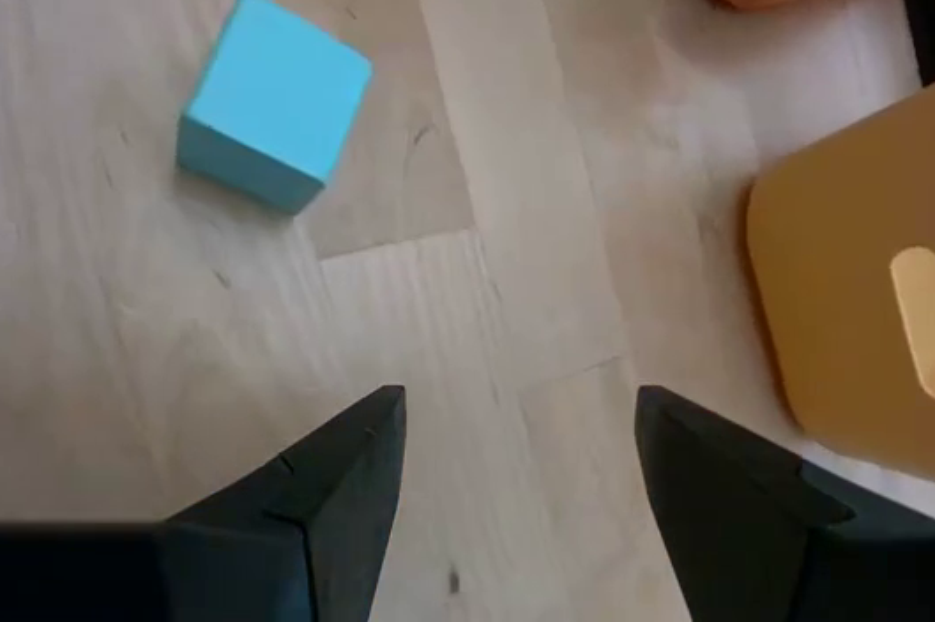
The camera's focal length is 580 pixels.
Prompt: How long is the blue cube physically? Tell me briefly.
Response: Around 1.6 in, longest side.

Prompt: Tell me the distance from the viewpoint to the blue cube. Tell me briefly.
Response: Close to 4.4 in.

